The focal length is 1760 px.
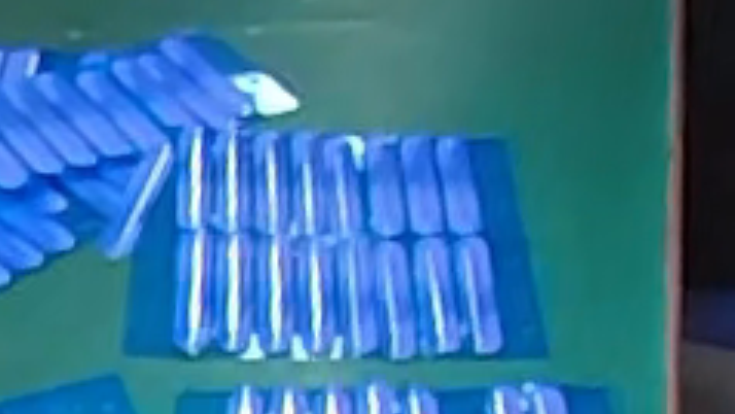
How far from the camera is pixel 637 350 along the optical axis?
0.506 meters

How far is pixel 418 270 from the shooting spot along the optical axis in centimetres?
53.0

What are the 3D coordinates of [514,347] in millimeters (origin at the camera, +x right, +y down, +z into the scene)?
(43, 41, 507)

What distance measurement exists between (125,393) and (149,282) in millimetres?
49

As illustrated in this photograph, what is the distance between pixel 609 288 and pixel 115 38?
0.204 metres

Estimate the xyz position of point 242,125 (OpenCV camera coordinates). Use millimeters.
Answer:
(-41, -27, 586)

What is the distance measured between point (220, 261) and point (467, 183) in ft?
0.290

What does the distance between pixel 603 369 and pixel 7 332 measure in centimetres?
17.0

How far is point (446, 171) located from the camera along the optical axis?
1.879 feet

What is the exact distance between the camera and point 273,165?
1.876 ft

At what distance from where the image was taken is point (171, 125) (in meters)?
0.582

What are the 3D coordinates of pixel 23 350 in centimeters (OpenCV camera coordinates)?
(-9.6, 4.0, 49.8)

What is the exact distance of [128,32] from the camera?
62.1 cm

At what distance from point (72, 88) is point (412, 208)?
0.405 ft

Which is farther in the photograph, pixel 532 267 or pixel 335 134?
pixel 335 134

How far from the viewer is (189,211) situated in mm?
548

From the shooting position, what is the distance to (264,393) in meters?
0.481

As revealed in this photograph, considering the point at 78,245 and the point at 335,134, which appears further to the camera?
the point at 335,134

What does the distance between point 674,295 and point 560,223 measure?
0.153 feet

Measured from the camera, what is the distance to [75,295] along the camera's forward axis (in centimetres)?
51.2

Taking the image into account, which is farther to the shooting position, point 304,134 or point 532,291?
point 304,134
